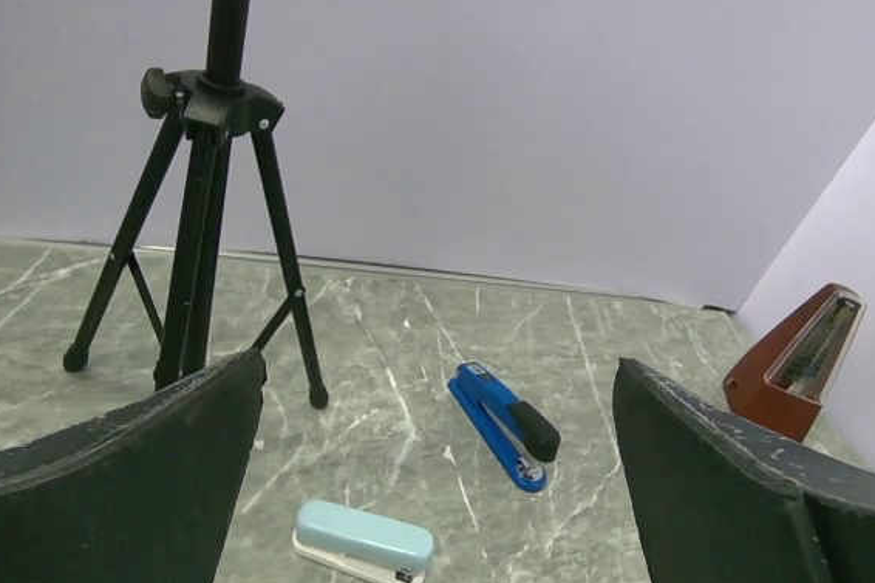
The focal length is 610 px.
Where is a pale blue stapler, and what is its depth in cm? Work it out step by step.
Location: (385, 551)
Endpoints: (296, 522), (427, 566)
Apparent size = √((427 - 296)² + (566 - 522)²) = 138 px
Real size ≈ 10.1 cm
Distance from the camera = focal length · real size / apparent size = 610 · 10.1 / 138 = 44.6 cm
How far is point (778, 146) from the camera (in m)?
0.864
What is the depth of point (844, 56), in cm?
79.4
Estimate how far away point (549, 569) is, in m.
0.518
